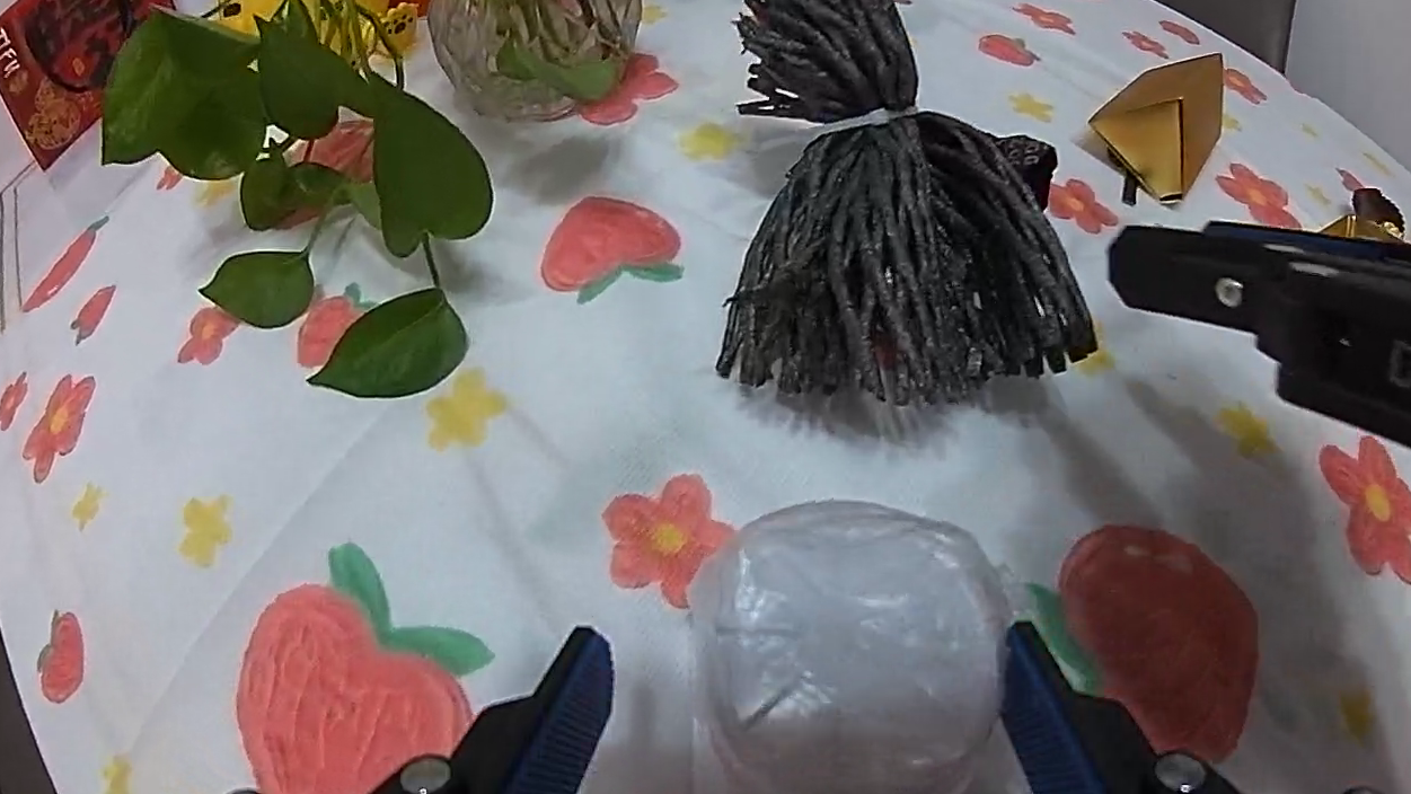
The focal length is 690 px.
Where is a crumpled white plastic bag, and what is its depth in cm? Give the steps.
Pixel: (855, 680)
Endpoints: (691, 682), (1003, 682)
Apparent span = 1003 - 691 = 312 px
True span ≈ 4.9 cm
Distance = focal length · true span / apparent span = 690 · 4.9 / 312 = 10.8 cm
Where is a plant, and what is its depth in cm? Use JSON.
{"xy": [534, 3], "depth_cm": 21.6}
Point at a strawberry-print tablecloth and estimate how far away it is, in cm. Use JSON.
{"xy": [347, 466], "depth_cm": 17.8}
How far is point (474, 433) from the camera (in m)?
0.188
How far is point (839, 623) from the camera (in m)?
0.102
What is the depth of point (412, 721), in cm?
14.7
